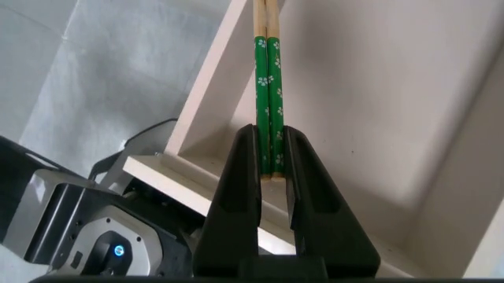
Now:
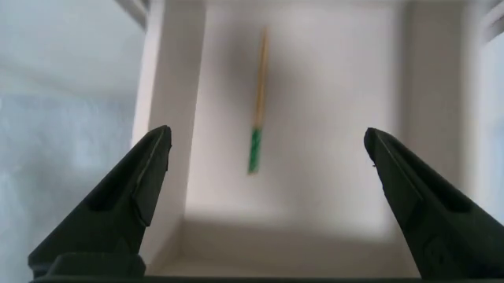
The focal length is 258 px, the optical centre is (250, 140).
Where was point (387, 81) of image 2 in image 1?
[468, 60]
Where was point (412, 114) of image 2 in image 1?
[483, 95]
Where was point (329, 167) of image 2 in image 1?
[376, 124]
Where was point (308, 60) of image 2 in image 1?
[396, 16]
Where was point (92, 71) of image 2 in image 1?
out of view
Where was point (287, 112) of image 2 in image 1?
[355, 60]
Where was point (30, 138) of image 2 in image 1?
[100, 28]
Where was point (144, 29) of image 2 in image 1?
out of view
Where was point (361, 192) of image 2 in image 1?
[398, 156]
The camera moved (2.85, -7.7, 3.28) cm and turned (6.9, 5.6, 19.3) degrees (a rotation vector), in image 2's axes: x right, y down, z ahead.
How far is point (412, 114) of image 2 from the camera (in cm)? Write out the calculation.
In image 1: (483, 95)
Lens distortion: small
With the camera's turn undone = (483, 95) rotated by (-6.9, -5.6, -19.3) degrees = (416, 65)
Parallax in y = 65 - 114 = -49 px
Pixels from centre = 65 - 140 = -75 px
Depth = (focal length * move down - pixels from centre * move ahead) / parallax = (258 * (-7.7) - (-75) * 3.28) / (-49) = (-1986.6 - (-246)) / (-49) = -1740.6 / (-49) = 35.5 cm
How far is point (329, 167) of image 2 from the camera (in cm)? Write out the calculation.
In image 1: (376, 124)
Lens distortion: small
With the camera's turn undone = (376, 124) rotated by (-6.9, -5.6, -19.3) degrees = (339, 120)
Parallax in y = 120 - 167 = -47 px
Pixels from centre = 120 - 140 = -20 px
Depth = (focal length * move down - pixels from centre * move ahead) / parallax = (258 * (-7.7) - (-20) * 3.28) / (-47) = (-1986.6 - (-65.6)) / (-47) = -1921 / (-47) = 40.9 cm
